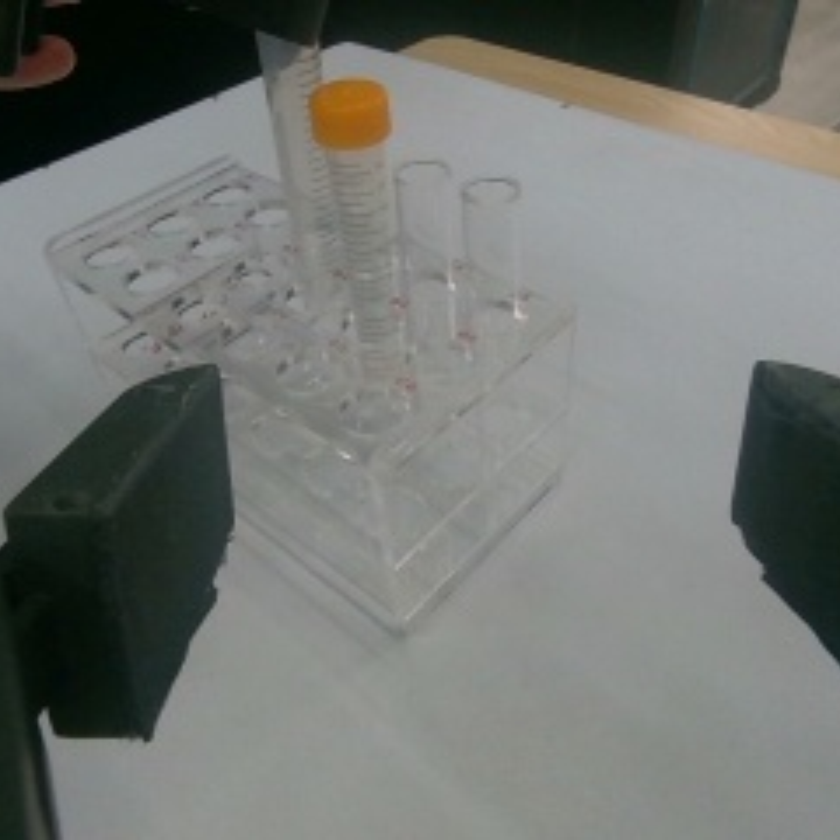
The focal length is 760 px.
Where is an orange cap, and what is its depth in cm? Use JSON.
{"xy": [351, 99], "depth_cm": 19.5}
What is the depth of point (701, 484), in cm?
25.4
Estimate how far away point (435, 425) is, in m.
0.181
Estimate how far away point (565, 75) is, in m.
0.560
